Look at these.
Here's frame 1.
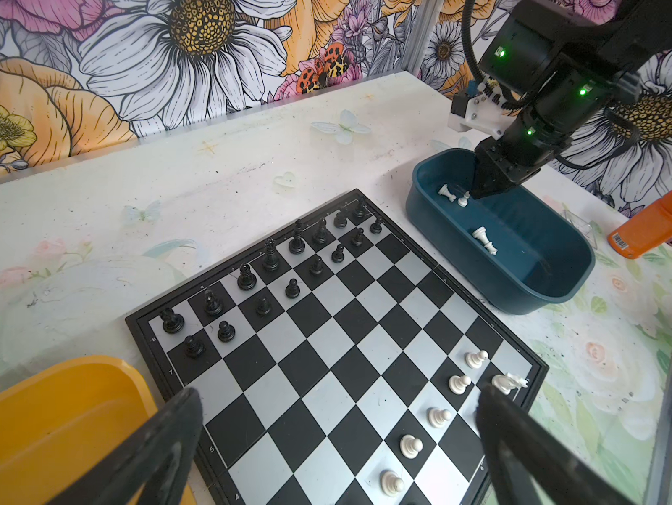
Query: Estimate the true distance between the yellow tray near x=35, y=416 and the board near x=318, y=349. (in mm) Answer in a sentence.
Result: The vector from the yellow tray near x=35, y=416 to the board near x=318, y=349 has a length of 217mm.
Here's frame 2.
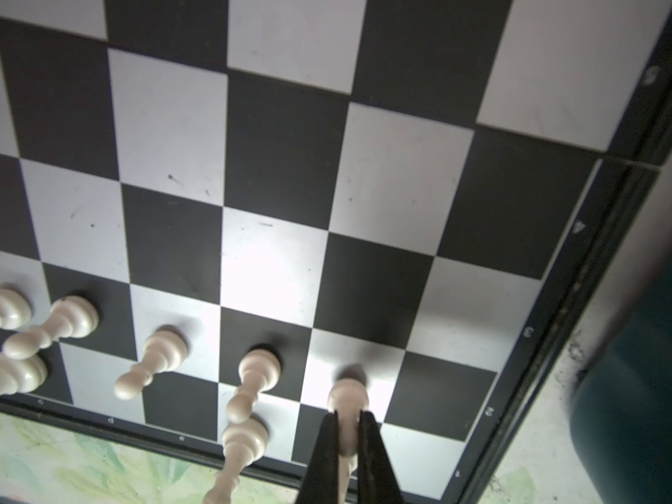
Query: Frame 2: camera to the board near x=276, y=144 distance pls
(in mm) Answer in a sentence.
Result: The range from the camera to the board near x=276, y=144 is 88mm.
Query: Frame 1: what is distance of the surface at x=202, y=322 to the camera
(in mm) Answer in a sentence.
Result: The camera is separated from the surface at x=202, y=322 by 285mm.
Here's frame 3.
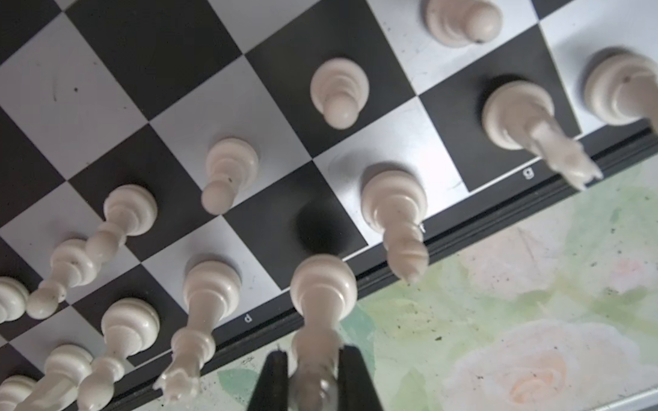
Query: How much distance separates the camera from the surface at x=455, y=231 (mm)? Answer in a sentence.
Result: The range from the camera to the surface at x=455, y=231 is 135mm.
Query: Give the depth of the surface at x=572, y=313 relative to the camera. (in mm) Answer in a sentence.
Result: From where the picture was taken, the surface at x=572, y=313 is about 181mm away.
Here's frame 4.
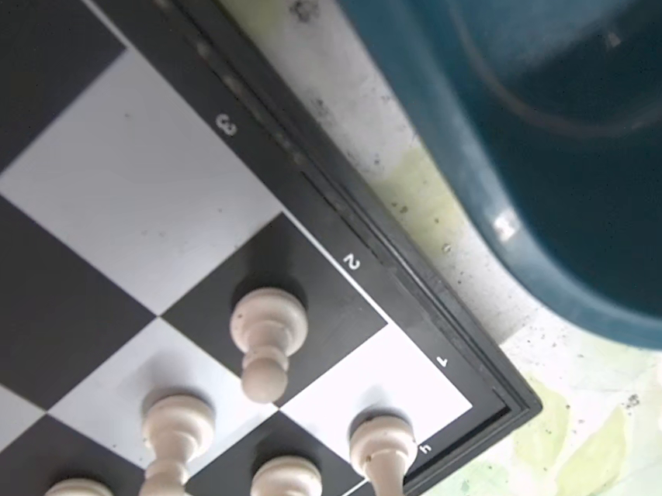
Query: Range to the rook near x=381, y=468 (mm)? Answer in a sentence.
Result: Seen from the camera, the rook near x=381, y=468 lies at a depth of 127mm.
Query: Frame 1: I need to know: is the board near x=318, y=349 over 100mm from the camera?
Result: Yes.
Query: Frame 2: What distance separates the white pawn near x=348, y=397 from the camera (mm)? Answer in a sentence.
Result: From the lens, the white pawn near x=348, y=397 is about 102mm away.
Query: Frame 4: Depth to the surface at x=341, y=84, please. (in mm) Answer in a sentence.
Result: From where the picture was taken, the surface at x=341, y=84 is about 121mm away.
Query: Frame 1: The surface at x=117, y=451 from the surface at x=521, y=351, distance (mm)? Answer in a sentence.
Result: The 3D distance between the surface at x=117, y=451 and the surface at x=521, y=351 comes to 378mm.
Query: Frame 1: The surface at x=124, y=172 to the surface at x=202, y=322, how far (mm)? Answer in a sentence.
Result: The direct distance between the surface at x=124, y=172 and the surface at x=202, y=322 works out to 267mm.
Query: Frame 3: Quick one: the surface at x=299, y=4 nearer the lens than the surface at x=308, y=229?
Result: Yes.
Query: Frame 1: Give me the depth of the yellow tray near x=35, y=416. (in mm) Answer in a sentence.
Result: The yellow tray near x=35, y=416 has a depth from the camera of 215mm.
